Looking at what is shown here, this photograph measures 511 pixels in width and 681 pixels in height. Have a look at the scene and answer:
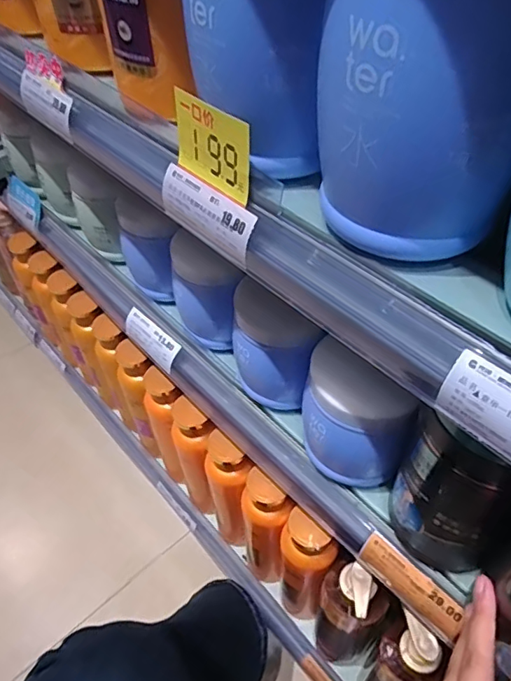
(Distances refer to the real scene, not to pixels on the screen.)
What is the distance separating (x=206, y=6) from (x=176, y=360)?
1.261 ft

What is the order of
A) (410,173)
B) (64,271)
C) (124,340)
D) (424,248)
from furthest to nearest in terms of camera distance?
1. (64,271)
2. (124,340)
3. (424,248)
4. (410,173)

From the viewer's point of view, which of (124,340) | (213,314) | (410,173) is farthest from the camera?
(124,340)

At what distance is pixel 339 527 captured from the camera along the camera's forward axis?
48.6 centimetres

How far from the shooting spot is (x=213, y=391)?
1.866ft

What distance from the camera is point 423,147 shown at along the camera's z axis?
0.218m

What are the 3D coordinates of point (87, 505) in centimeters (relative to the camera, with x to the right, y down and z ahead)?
(-30.3, 29.7, 95.0)

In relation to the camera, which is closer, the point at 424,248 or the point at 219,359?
the point at 424,248

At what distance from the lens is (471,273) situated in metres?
0.271

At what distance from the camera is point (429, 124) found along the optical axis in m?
0.209

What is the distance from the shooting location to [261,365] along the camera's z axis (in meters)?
0.473

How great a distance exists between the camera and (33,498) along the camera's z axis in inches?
37.48

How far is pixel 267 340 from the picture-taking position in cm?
44.9

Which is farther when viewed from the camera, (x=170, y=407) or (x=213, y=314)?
(x=170, y=407)

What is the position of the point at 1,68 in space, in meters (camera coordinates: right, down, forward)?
(-0.277, -0.297, 0.575)

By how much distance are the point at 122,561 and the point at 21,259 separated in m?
0.537

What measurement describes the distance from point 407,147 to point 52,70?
1.147 feet

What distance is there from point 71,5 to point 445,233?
336 mm

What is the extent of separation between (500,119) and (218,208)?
0.580 feet

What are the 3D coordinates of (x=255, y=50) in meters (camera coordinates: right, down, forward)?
(0.000, -0.144, 0.262)

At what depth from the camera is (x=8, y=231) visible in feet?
2.867

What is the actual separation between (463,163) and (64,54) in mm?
354

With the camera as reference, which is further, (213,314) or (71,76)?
(213,314)
